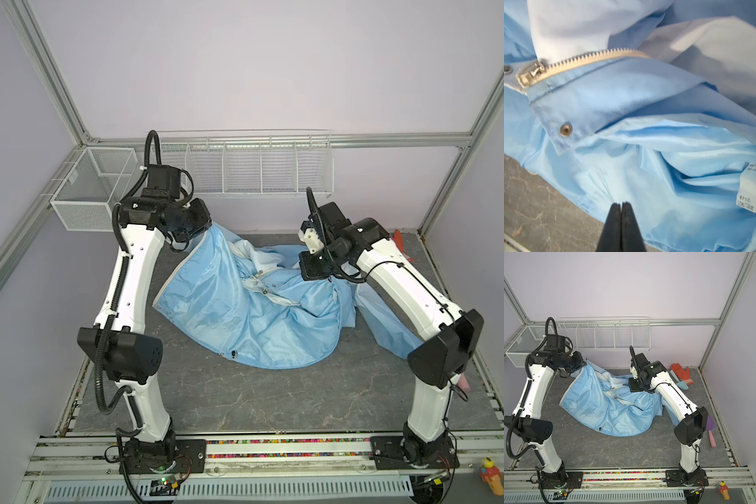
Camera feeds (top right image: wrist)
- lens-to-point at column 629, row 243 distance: 6.8 cm
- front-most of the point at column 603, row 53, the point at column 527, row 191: The point at column 603, row 53
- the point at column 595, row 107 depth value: 14.1 cm
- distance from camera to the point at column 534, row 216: 39.1 cm
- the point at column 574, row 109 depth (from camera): 13.9 cm
